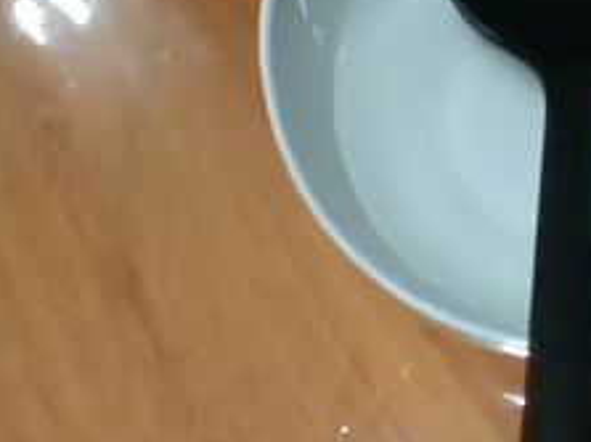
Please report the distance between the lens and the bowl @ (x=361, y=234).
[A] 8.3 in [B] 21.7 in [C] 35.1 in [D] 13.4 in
D

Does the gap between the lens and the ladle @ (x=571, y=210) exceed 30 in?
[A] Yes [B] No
B

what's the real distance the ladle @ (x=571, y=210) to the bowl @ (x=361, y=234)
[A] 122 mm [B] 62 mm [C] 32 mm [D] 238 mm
B

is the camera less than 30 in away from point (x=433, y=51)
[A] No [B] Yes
B

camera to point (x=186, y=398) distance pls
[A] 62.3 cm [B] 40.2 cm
B

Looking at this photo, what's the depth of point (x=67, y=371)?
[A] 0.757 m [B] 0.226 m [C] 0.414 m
C

